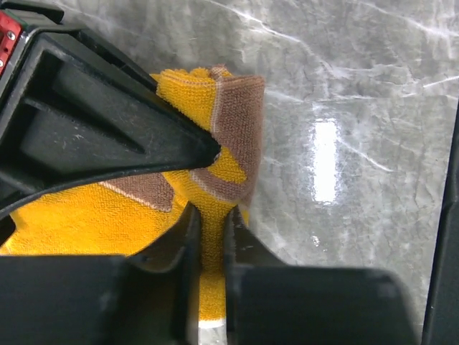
the brown-and-yellow towel @ x=71, y=223 L/R ... left
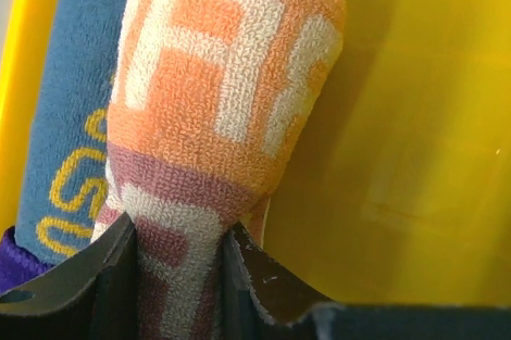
the rolled orange-and-white terry towel @ x=220, y=71 L/R ... right
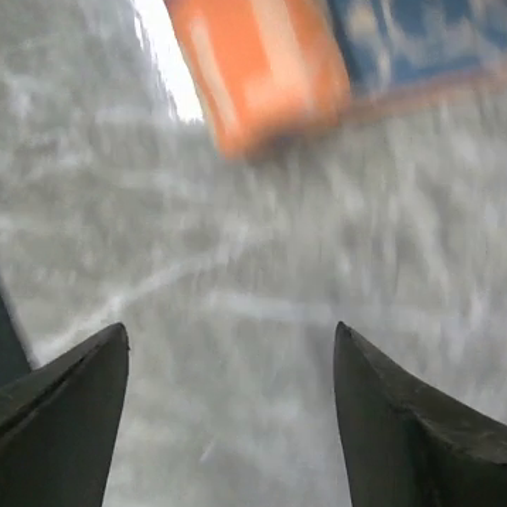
the towel @ x=350, y=19 L/R ... right
